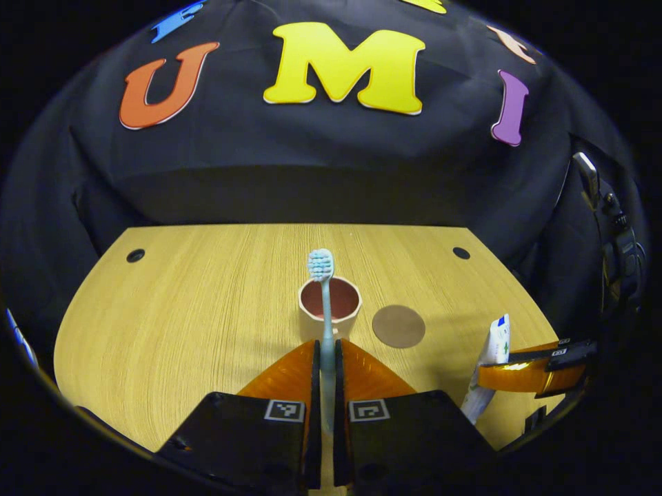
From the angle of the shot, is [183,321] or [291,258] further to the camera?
[291,258]

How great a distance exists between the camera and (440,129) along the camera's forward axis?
0.39m

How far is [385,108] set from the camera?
36.1cm

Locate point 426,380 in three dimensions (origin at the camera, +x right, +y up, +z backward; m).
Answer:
(0.138, -0.216, -0.242)

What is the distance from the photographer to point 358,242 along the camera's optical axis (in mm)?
515

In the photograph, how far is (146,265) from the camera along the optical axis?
14.25 inches

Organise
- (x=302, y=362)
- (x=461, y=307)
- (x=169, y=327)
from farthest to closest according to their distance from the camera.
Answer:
1. (x=461, y=307)
2. (x=169, y=327)
3. (x=302, y=362)

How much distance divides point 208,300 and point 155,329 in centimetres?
11.8

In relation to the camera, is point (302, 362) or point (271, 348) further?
point (271, 348)

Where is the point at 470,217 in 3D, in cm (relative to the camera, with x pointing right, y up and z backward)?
(43.1, 11.0, -57.9)

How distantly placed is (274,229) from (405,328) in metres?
0.39

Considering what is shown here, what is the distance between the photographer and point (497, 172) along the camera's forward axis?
47.0 centimetres

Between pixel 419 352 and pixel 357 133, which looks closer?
pixel 419 352

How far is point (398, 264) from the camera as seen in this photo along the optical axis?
1.504 ft

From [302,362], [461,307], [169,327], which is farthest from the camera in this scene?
[461,307]

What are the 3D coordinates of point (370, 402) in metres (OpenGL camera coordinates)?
(0.015, -0.068, -0.065)

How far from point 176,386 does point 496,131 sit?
864 millimetres

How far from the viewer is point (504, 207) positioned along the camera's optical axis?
558 millimetres

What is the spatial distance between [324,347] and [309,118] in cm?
44.8

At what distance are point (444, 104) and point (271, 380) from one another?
592 millimetres

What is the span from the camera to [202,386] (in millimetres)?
199

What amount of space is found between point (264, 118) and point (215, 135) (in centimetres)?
11.5

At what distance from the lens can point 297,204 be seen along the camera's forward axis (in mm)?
514
